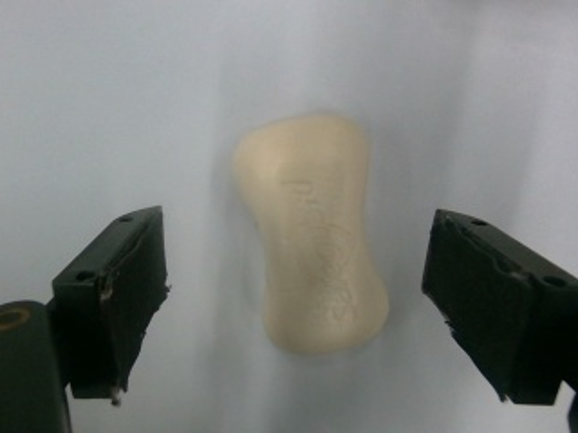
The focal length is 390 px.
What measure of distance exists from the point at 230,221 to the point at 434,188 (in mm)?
90

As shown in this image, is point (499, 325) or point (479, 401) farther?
point (479, 401)

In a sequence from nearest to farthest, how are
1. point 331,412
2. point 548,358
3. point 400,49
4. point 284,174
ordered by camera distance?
point 548,358
point 284,174
point 400,49
point 331,412

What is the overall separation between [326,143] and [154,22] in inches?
3.21

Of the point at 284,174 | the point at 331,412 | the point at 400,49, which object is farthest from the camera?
the point at 331,412

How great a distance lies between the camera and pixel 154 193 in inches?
6.28

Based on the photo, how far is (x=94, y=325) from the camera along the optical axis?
6.6 centimetres

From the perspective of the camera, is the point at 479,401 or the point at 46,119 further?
the point at 479,401

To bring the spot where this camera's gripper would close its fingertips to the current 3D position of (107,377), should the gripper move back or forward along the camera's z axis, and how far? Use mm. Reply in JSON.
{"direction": "back", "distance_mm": 44}

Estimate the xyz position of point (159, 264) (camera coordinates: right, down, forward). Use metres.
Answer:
(-0.033, 0.012, 0.098)

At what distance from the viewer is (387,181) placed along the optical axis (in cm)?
17.3

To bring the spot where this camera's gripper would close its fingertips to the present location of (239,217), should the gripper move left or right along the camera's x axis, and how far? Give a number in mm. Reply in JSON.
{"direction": "left", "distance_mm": 21}

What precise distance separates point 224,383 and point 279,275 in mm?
75

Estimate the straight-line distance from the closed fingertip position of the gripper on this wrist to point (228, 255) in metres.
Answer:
0.06

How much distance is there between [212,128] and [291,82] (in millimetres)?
37

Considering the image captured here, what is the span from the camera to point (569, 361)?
7.3 cm

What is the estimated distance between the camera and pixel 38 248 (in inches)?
6.17

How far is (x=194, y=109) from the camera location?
0.508ft

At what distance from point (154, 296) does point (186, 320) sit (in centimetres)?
8.7

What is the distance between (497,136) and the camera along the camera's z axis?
0.578 ft

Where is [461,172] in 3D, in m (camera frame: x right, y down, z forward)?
(0.075, -0.019, 0.177)

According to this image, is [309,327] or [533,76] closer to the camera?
[309,327]

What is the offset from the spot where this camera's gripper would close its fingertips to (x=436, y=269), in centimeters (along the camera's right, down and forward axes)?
(3.8, 0.7, -1.0)

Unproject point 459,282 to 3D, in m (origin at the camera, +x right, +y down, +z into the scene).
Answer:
(0.038, 0.015, 0.092)

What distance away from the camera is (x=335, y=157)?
136 mm

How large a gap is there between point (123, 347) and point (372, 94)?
0.446 ft

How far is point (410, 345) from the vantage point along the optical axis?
0.19 meters
